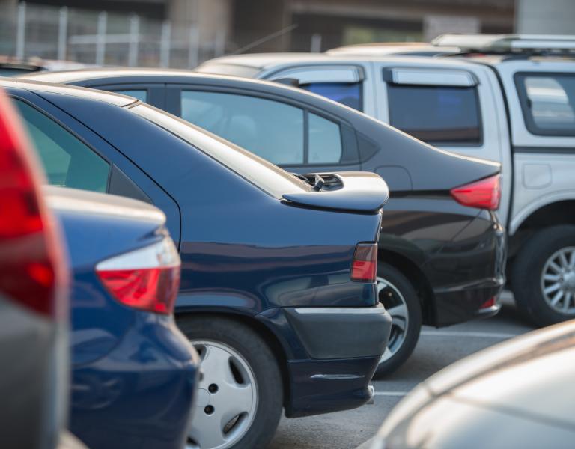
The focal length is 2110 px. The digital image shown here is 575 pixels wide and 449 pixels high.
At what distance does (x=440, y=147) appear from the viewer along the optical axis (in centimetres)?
1531

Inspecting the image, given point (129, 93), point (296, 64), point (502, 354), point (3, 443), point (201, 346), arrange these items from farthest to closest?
point (296, 64) → point (129, 93) → point (201, 346) → point (502, 354) → point (3, 443)

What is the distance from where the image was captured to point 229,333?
8.30 m

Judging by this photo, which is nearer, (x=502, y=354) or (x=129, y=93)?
(x=502, y=354)

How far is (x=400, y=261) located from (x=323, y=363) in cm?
416

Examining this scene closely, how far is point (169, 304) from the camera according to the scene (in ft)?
20.7

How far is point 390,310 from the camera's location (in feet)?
39.6

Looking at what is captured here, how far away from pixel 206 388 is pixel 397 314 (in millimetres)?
3850

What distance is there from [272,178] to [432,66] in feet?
22.8

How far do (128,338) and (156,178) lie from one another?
2111mm

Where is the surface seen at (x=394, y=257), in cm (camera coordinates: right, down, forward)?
(63, 19, 1247)

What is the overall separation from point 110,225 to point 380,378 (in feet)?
21.4

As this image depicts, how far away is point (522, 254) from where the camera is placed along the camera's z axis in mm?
15961

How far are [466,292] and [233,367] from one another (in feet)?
13.2

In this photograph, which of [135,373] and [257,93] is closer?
[135,373]

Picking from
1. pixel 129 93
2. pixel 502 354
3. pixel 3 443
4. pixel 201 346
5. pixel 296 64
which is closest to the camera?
pixel 3 443

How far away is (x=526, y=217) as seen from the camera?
15.7m

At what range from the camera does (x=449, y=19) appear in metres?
44.5

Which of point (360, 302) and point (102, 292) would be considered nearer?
point (102, 292)

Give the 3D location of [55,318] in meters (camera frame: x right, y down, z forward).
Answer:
(-0.44, 0.18, 4.00)

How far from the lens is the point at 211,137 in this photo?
9.01 m

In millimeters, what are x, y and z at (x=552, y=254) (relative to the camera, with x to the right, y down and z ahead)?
(1998, 223, 15898)

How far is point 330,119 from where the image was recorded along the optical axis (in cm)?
1208
